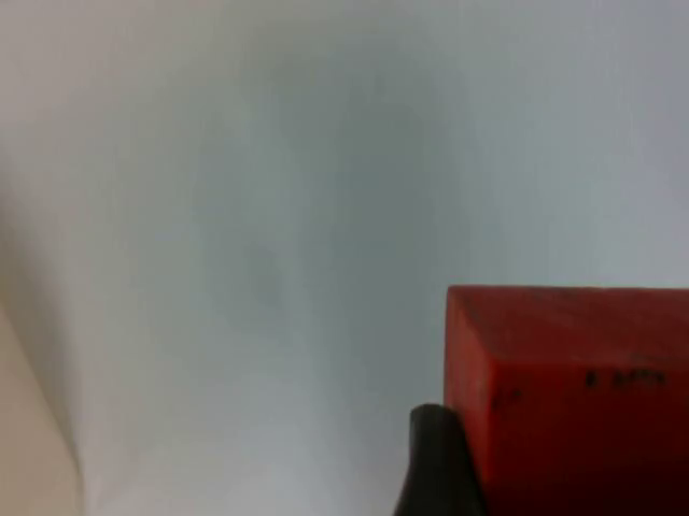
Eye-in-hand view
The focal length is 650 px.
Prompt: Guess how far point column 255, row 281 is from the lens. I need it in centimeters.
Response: 32.9 centimeters.

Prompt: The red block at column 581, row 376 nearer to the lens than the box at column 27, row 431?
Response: Yes.

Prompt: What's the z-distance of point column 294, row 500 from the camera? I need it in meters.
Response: 0.319 meters.

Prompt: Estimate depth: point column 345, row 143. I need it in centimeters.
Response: 33.1 centimeters.

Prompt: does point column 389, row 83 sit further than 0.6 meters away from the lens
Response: No.

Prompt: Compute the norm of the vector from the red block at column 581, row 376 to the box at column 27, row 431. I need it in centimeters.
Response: 29.3 centimeters.

